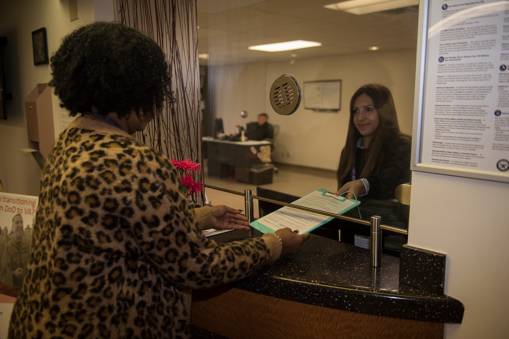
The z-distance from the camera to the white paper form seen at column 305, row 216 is 141 cm.
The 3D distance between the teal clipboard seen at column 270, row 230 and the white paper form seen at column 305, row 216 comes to 12 cm.
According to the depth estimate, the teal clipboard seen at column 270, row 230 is 141 cm from the camera.
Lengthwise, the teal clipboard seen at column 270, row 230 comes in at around 36 cm.
